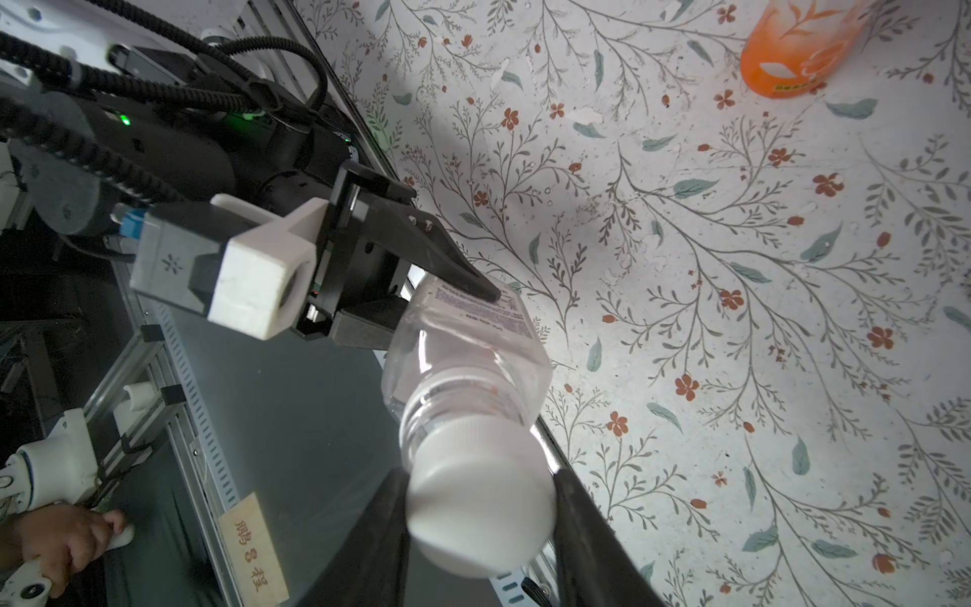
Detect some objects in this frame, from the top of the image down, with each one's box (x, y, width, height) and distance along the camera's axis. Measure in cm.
orange plastic bottle: [740, 0, 133, 98], 20.8 cm
beige rectangular board: [218, 493, 71, 114], 49.1 cm

